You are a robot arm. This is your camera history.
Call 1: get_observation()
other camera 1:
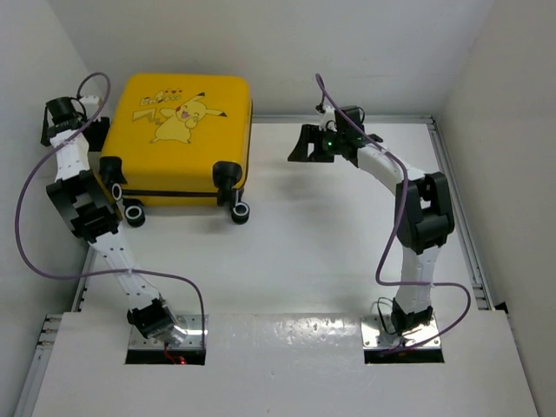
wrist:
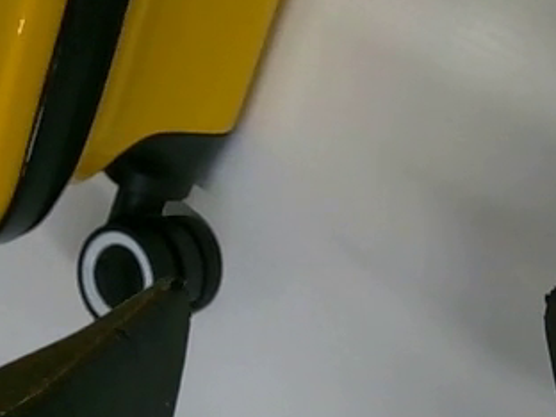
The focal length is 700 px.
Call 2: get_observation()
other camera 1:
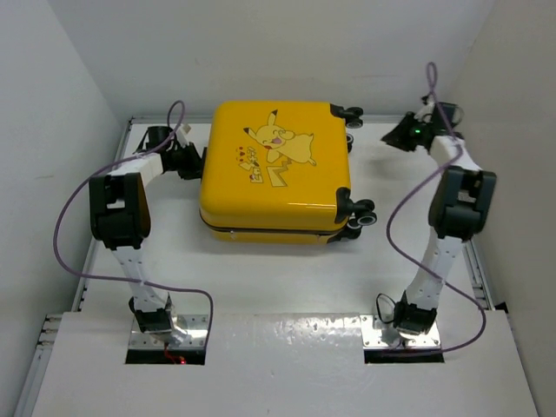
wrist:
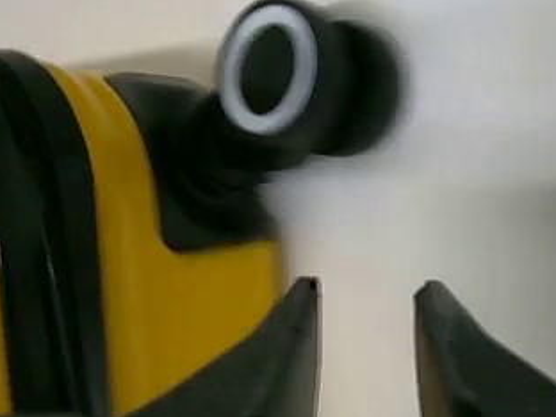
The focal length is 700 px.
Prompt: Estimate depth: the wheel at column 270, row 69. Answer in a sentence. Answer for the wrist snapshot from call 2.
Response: I'd say 25.3cm.

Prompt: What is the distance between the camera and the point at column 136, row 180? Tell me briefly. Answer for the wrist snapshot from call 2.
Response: Roughly 25.8cm.

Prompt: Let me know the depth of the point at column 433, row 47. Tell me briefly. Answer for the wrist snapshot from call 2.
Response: Roughly 25.6cm from the viewpoint.

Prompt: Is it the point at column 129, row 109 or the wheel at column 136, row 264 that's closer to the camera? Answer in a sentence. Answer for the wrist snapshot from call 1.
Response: The point at column 129, row 109 sits closer.

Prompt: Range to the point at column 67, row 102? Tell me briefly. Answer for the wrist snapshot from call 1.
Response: Close to 26.7cm.

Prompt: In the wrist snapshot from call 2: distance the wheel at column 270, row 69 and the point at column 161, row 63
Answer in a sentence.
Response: I'd say 13.8cm.

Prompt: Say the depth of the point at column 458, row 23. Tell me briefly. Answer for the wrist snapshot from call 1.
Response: Roughly 27.8cm.

